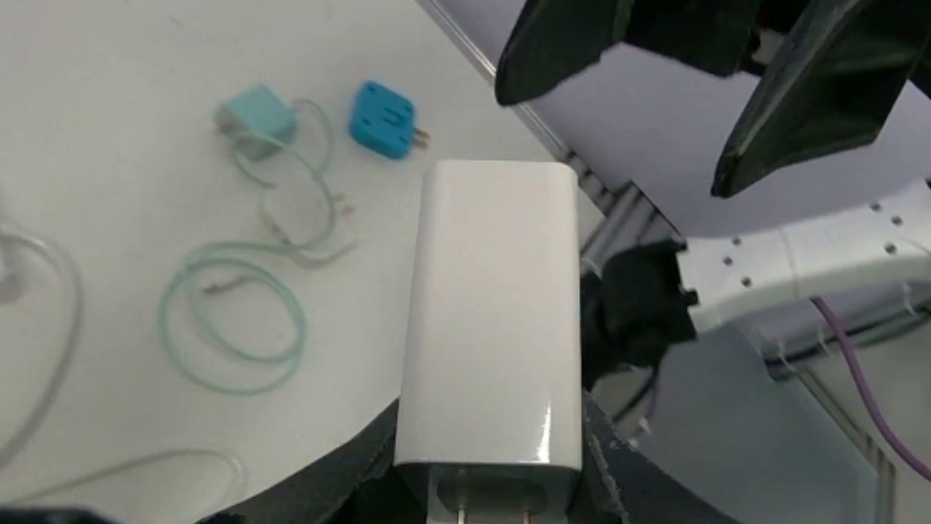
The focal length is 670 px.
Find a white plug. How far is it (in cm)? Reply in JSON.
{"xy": [493, 320], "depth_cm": 10.6}
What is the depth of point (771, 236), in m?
0.500
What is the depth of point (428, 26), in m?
0.706
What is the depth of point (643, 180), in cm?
81.6
